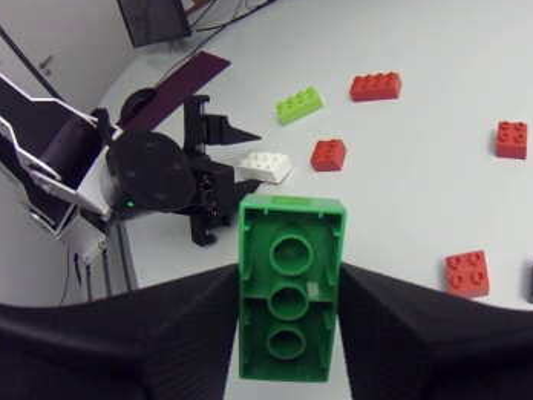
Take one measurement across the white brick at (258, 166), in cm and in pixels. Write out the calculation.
Actual span ≈ 7.2 cm
Endpoints: (233, 165), (290, 169)
Span in pixels = √((290 - 233)² + (169 - 165)²) = 57 px
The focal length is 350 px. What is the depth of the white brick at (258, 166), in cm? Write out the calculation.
Depth = focal length · actual span / span in pixels = 350 · 7.2 / 57 = 44.2 cm
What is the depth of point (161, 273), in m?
0.413
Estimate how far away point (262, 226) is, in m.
0.108
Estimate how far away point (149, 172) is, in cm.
23.2
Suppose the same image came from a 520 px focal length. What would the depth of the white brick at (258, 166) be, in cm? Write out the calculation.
Depth = focal length · actual span / span in pixels = 520 · 7.2 / 57 = 65.7 cm
